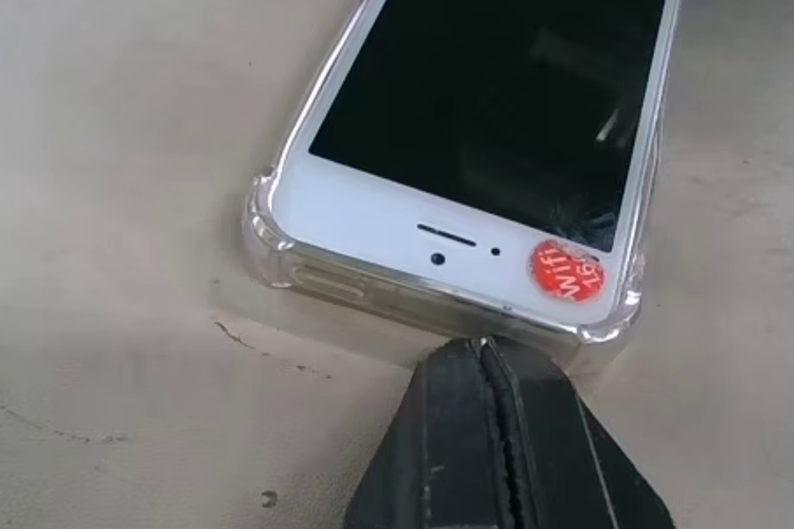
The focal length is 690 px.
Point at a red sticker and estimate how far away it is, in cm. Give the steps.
Pixel: (567, 272)
Opposite edges: (531, 259), (602, 286)
Size in pixels = √((602 - 531)² + (286 - 259)²) = 76 px
Actual size ≈ 1.1 cm
Depth = focal length · actual size / size in pixels = 690 · 1.1 / 76 = 10.0 cm
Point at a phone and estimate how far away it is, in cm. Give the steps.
Pixel: (461, 176)
Opposite edges: (310, 90), (658, 141)
Size in pixels = √((658 - 310)² + (141 - 90)²) = 352 px
Actual size ≈ 5.9 cm
Depth = focal length · actual size / size in pixels = 690 · 5.9 / 352 = 11.6 cm
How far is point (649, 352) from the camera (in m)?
0.11
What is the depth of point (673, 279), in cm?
11.4
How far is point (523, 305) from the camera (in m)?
0.10
